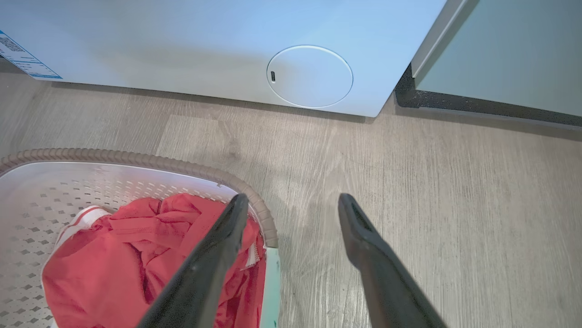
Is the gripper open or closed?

It is open.

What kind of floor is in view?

It is a light greyish-brown floor with a wood-grain look.

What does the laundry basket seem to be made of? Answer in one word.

Plastic

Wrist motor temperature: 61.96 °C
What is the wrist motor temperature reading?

61.96 °C

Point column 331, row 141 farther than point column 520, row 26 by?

About 6.9 inches

